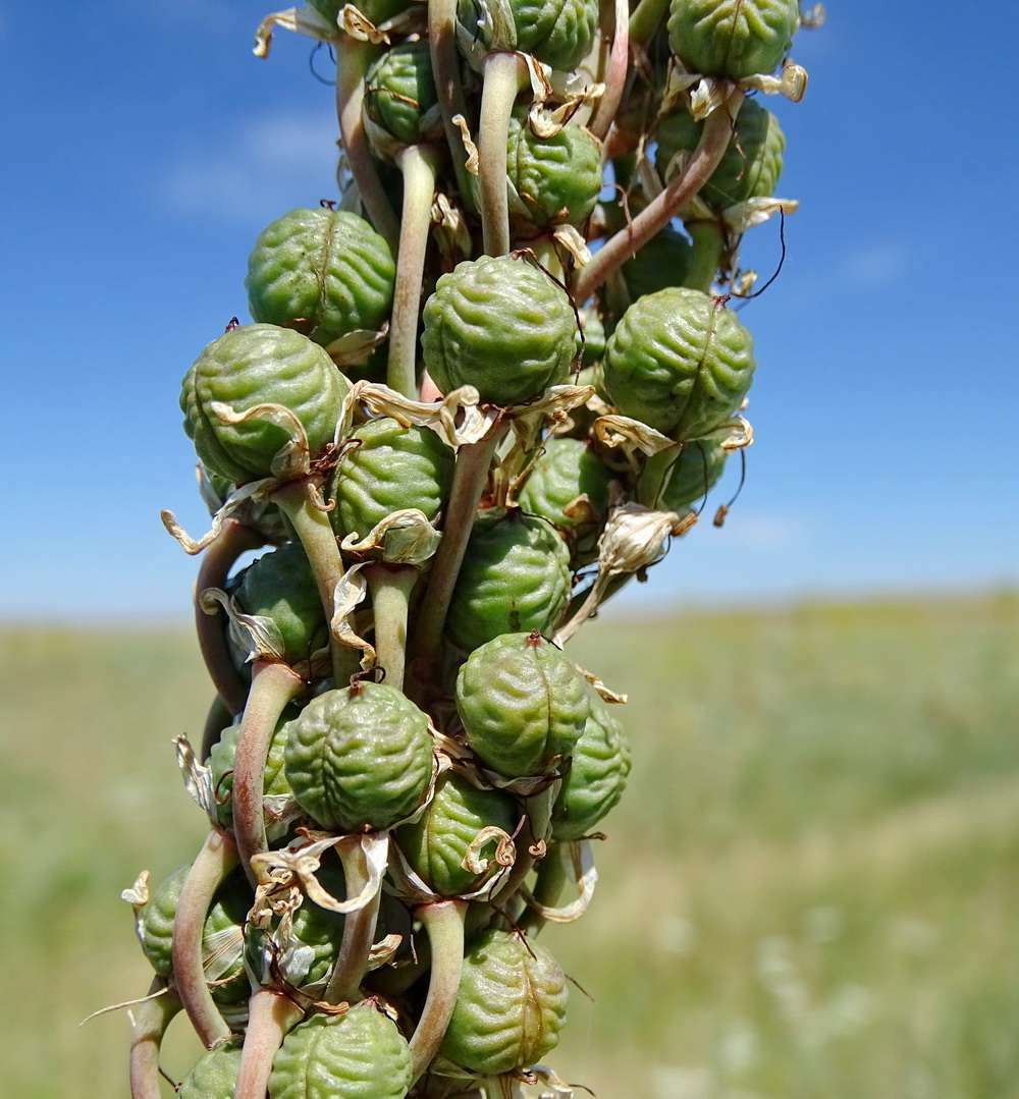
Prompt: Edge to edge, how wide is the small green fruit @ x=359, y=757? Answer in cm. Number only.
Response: 1.0

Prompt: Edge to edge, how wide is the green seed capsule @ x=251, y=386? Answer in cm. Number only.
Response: 1.1

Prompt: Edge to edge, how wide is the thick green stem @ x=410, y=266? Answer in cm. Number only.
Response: 0.2

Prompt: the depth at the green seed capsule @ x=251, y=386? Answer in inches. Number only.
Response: 4.1

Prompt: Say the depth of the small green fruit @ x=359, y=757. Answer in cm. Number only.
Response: 10.0

